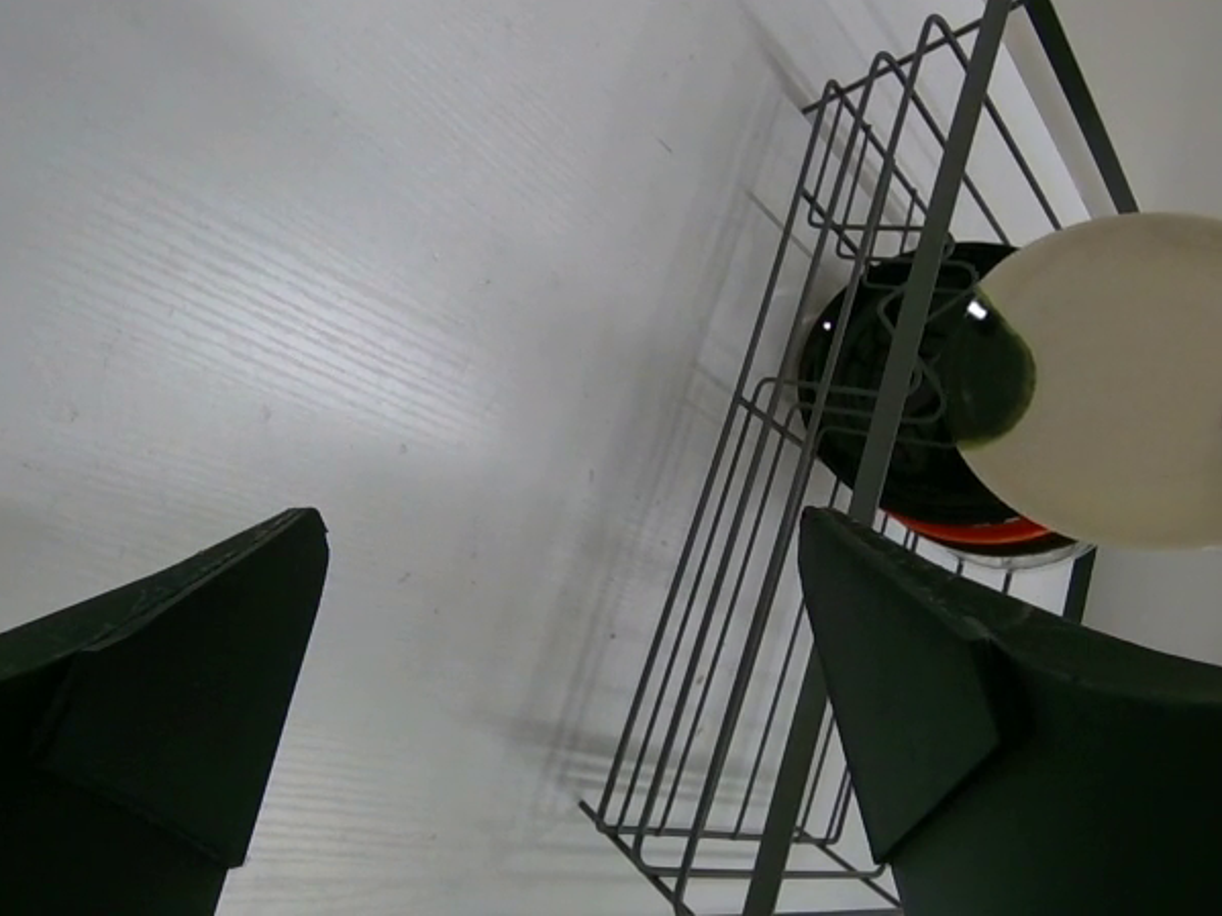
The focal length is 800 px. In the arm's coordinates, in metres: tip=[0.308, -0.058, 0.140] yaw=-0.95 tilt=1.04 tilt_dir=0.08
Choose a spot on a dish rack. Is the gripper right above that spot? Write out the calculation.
Dish rack: at (766, 839)
Going straight down, the gripper lands at: (290, 474)
Offset right in the image ≈ 0.111 m
Offset up in the image ≈ -0.118 m
Image right, in the arm's axes = (cos(yaw), sin(yaw)) = (cos(-0.95), sin(-0.95)) = (0.582, -0.813)
Image up, in the arm's axes = (-sin(yaw), cos(yaw)) = (0.813, 0.582)
Move = offset right · image right + offset up · image up = 0.111 · (0.582, -0.813) + (-0.118) · (0.813, 0.582) = (-0.031, -0.159) m
Target = tip + move = (0.308, -0.058) + (-0.031, -0.159) = (0.277, -0.217) m
Distance to move = √((-0.031)² + (-0.159)²) = 0.162 m
Lined up (within 0.02 m)? 0.162 ≥ 0.02, so no
